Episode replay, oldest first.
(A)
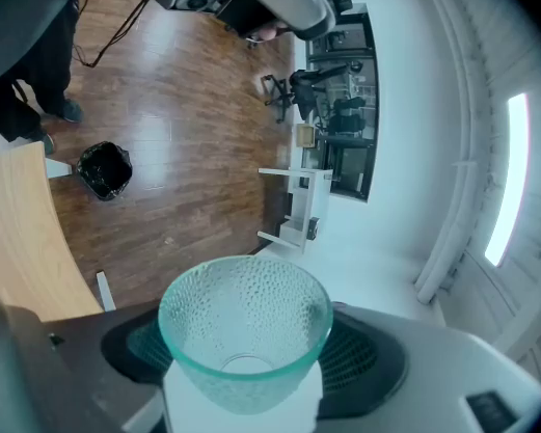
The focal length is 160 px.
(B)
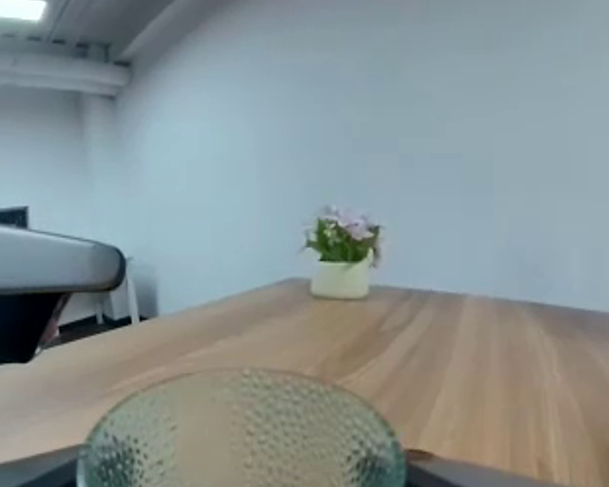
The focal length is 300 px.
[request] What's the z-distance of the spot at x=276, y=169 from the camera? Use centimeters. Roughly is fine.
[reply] Approx. 142 centimeters
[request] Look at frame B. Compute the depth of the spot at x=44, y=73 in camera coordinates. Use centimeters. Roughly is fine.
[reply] Approx. 153 centimeters
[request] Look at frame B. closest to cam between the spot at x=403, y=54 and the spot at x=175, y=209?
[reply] The spot at x=403, y=54
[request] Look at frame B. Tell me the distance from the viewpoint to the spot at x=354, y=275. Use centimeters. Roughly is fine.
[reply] Approx. 56 centimeters
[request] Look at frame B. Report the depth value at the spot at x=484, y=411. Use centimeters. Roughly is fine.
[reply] Approx. 21 centimeters
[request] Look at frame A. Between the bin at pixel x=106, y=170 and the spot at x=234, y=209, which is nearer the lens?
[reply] The bin at pixel x=106, y=170
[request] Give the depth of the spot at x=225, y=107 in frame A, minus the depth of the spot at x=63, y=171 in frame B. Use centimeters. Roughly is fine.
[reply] -100 centimeters
